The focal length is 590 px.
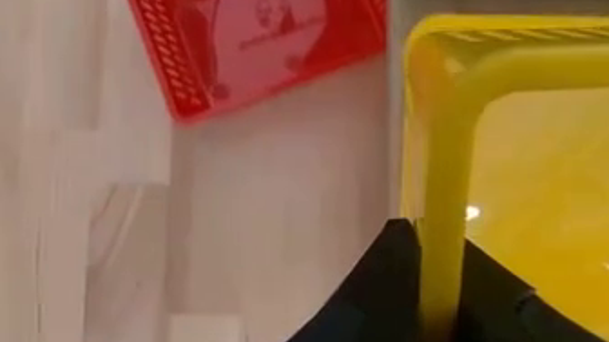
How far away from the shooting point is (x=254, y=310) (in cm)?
37.0

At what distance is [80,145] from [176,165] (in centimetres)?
6.0

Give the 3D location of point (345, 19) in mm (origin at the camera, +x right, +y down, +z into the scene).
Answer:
(28, -101, 385)

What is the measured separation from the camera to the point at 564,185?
0.505 ft

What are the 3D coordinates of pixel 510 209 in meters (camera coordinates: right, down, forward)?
(0.055, 0.010, 0.154)

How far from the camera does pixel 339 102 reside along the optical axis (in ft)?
1.250

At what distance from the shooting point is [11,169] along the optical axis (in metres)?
0.379

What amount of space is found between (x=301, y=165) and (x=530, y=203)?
0.232 m

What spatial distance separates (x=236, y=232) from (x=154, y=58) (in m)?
0.117

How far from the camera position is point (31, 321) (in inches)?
14.60

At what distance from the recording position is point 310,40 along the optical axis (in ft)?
1.261

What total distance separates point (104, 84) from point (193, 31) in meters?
0.064

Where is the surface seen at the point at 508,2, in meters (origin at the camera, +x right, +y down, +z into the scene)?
(0.083, -0.069, 0.231)

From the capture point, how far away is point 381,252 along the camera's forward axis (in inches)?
3.57

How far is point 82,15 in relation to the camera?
38.7 cm

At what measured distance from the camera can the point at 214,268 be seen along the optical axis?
0.373 metres

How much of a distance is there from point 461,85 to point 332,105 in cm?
31.5

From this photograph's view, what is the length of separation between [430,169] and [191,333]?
0.323m
